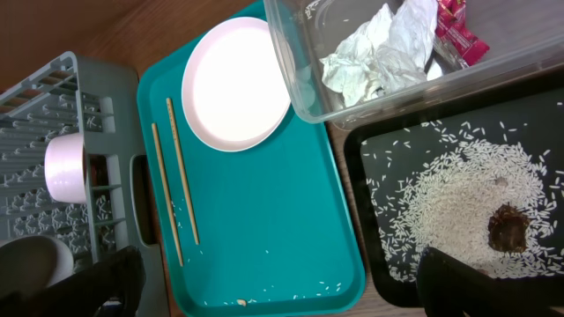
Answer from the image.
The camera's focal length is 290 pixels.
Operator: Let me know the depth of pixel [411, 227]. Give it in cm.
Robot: It's roughly 30.4 cm from the lens.
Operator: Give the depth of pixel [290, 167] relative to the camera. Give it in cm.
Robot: It's roughly 37.1 cm from the lens.
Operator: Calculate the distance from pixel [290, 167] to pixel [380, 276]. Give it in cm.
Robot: My estimate is 16.3 cm.
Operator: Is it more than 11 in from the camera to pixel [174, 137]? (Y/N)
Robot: Y
